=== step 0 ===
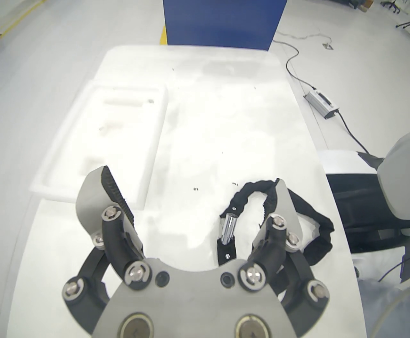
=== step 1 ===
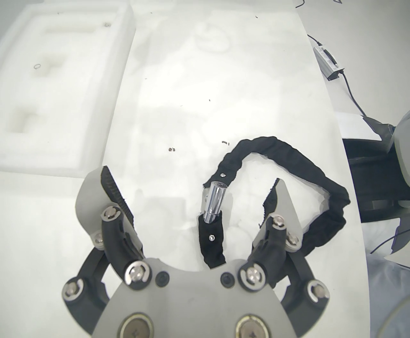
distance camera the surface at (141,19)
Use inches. Approx. 11.2 inches
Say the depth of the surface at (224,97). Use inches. Approx. 10.0 inches
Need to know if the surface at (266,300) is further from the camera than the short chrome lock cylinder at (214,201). Nope
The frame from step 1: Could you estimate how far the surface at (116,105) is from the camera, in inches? Approx. 9.3 inches
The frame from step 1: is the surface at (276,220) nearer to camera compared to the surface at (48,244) Yep
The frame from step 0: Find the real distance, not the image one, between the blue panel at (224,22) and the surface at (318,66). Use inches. Approx. 69.1 inches
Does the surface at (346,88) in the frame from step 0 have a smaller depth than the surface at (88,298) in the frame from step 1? Nope
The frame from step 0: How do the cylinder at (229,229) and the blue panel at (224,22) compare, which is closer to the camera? The cylinder
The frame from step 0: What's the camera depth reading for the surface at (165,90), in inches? Approx. 15.3 inches
